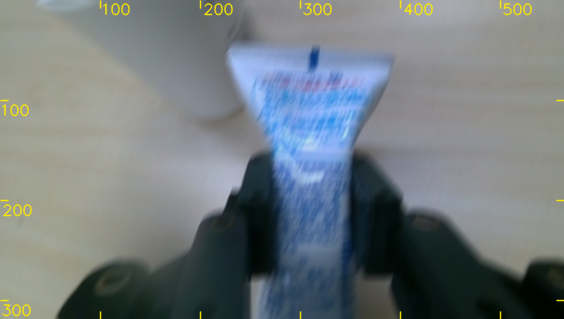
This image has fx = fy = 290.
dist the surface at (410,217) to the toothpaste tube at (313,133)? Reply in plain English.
About 36 mm, straight-line.
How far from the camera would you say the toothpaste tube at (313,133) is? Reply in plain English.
It's 89 mm away.
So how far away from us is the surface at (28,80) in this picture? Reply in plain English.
About 253 mm from the camera.
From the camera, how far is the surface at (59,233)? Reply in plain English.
It's about 187 mm away.
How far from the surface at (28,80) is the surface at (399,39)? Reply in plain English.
Somewhere around 304 mm.
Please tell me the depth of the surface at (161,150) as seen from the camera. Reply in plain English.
It's 189 mm away.
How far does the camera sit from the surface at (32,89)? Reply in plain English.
I'd say 247 mm.
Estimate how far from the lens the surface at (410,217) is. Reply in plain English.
The depth is 73 mm.
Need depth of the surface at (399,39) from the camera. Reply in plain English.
173 mm or so.
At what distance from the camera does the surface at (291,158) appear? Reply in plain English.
88 mm or so.
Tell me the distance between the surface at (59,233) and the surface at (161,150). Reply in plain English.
Around 85 mm, point to point.
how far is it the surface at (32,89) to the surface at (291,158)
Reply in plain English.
275 mm
